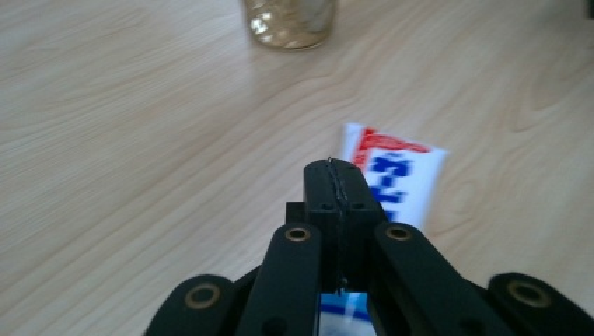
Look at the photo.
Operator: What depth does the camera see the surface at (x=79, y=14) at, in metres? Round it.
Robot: Somewhere near 0.25 metres.
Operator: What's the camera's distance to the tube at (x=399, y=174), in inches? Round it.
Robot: Looks like 7 inches.
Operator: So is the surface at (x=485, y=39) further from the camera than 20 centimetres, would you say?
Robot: Yes.
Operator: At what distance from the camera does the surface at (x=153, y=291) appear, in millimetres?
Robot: The camera is 149 millimetres from the surface at (x=153, y=291).
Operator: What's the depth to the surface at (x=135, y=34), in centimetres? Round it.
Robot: Depth: 24 centimetres.
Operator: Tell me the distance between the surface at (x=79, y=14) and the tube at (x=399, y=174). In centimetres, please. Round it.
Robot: Close to 28 centimetres.
